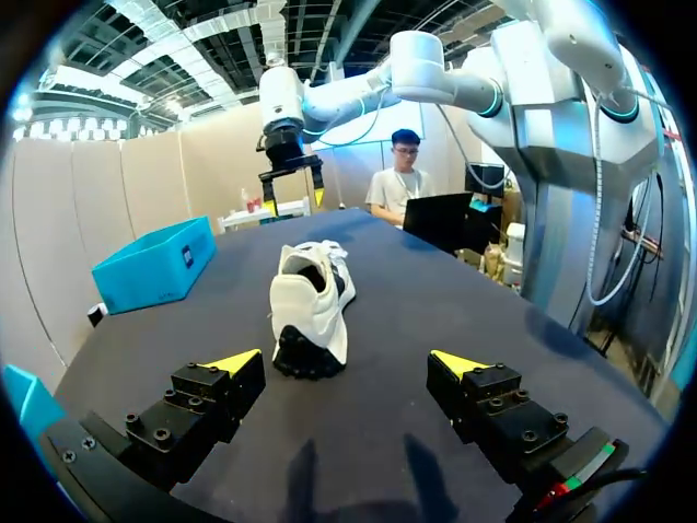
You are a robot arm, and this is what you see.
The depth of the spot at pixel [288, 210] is 6 feet.
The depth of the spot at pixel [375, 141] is 6 feet.
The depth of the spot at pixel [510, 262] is 5 feet.
